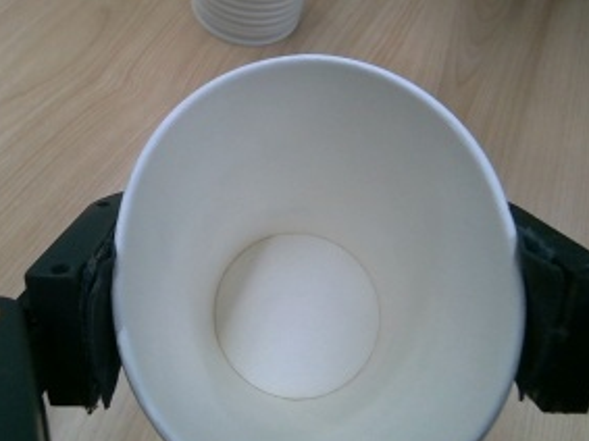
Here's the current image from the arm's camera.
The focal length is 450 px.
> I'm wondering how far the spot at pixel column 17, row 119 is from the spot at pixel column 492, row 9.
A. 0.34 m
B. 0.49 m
A
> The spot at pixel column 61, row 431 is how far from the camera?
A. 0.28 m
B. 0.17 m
B
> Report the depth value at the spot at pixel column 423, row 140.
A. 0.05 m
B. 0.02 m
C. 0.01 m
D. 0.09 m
D
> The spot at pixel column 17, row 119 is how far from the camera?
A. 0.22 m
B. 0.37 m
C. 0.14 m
A
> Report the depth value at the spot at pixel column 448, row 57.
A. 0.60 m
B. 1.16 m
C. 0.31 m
C
